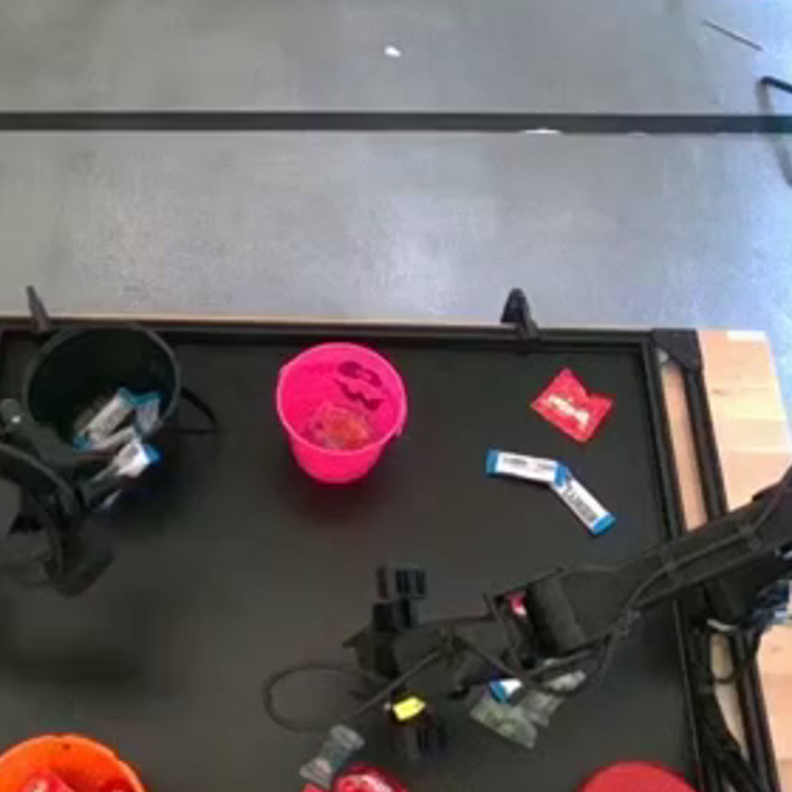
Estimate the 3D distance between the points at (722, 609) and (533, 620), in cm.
30.6
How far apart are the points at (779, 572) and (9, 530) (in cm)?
69.6
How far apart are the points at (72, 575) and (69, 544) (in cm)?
3.2
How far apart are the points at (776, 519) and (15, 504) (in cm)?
60.2
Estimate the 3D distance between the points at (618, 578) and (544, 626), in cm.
6.9
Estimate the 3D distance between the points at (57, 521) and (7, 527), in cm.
4.6
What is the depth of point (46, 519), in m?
0.808
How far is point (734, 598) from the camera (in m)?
0.894
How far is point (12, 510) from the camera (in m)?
0.768
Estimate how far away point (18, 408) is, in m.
0.828
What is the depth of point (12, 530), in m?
0.789
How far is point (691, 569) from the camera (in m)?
0.684
